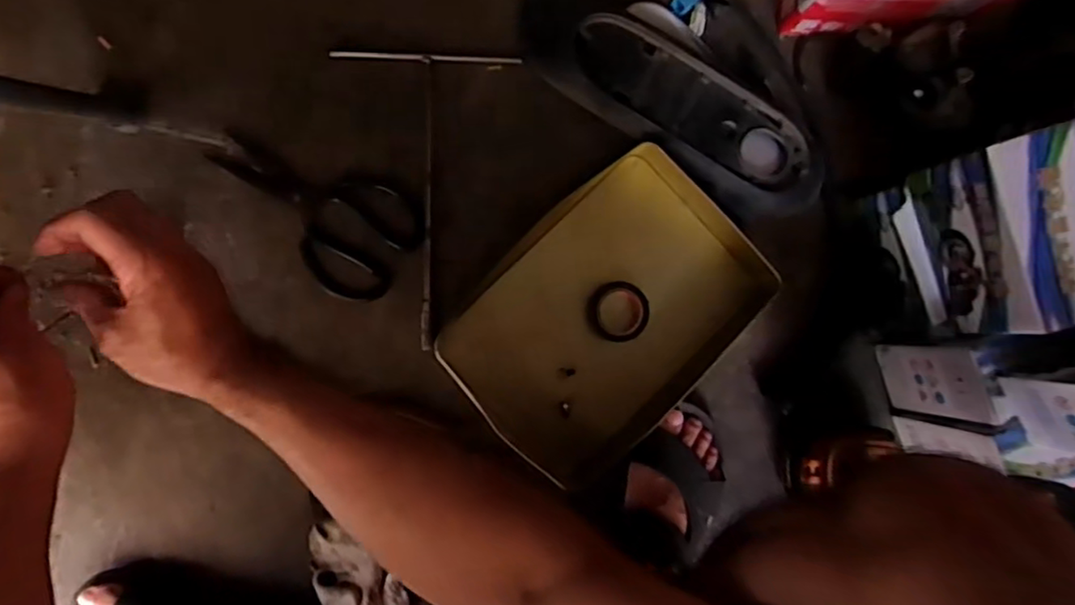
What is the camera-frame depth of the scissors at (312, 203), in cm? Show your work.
Edges: (236, 132), (382, 296)
Real size across the line of sight ~ 22.3 cm
Size in pixels = sqrt((382 - 236)**2 + (296 - 132)**2) = 220 px
Focal length ~ 640 px
Depth = focal length * real size / size in pixels = 640 * 22.3 / 220 = 64.9 cm
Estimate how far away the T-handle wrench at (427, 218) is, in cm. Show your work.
Edges: (441, 53), (425, 352)
Real size across the line of sight ~ 30.8 cm
Size in pixels = sqrt((441 - 425)**2 + (352 - 53)**2) = 299 px
Depth = focal length * real size / size in pixels = 640 * 30.8 / 299 = 65.9 cm
